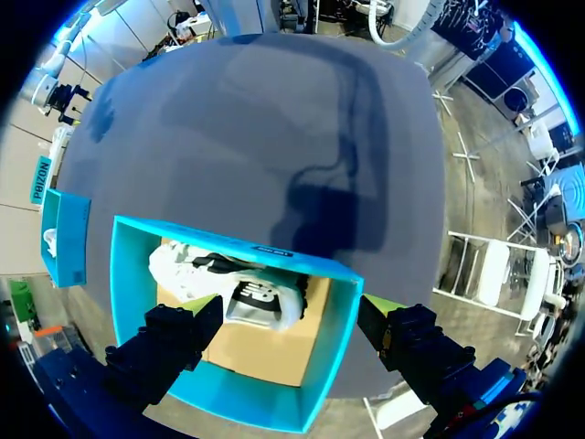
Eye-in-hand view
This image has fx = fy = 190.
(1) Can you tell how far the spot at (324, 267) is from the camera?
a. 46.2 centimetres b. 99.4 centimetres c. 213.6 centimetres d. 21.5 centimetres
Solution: d.
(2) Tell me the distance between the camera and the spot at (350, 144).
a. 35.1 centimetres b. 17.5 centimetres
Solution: a.
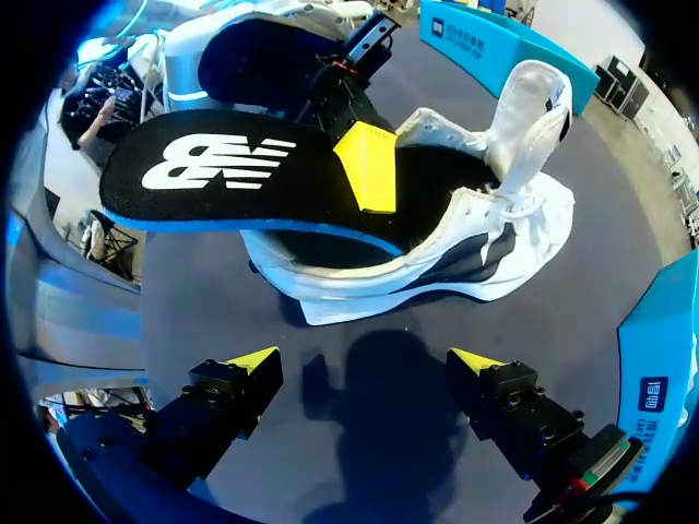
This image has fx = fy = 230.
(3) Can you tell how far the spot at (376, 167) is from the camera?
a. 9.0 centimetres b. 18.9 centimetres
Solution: a.
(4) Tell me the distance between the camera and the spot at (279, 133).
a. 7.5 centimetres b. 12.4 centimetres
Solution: a.
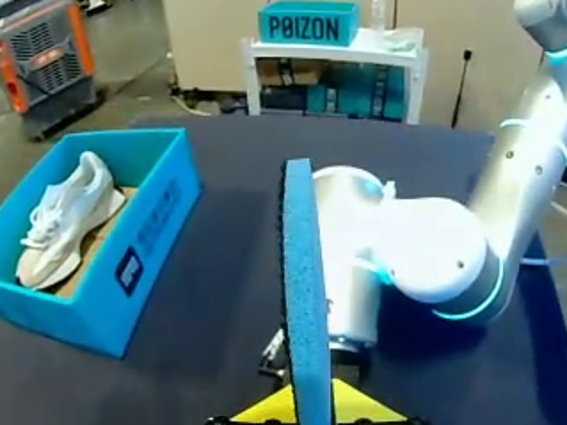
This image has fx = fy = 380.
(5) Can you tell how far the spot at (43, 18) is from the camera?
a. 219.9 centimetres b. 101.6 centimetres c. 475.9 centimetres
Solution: a.
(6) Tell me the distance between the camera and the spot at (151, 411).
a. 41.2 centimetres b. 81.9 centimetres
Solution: a.
